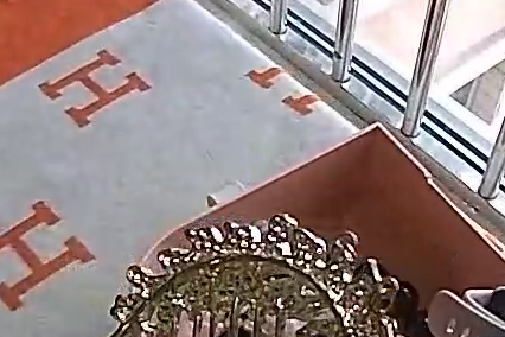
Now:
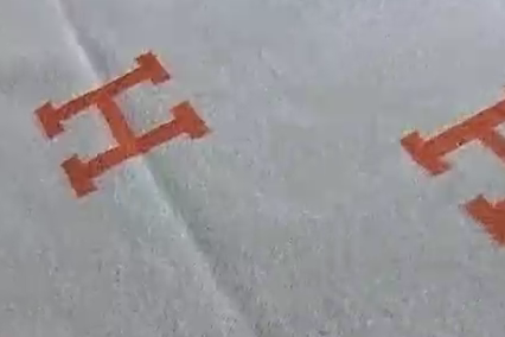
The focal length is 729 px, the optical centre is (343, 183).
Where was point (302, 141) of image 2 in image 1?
out of view
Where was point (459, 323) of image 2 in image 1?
out of view
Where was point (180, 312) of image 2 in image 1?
out of view
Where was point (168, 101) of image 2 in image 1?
out of view
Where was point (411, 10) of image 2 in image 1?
out of view
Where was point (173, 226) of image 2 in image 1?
out of view
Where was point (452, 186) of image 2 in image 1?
out of view
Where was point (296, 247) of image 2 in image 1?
out of view
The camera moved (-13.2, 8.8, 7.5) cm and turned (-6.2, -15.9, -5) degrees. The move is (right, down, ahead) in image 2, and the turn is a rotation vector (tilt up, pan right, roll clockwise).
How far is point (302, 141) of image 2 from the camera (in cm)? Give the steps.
In image 1: out of view, so can't triangulate
Depth ~ 21.6 cm
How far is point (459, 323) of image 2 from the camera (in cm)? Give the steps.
In image 1: out of view, so can't triangulate
Depth ~ 18.1 cm
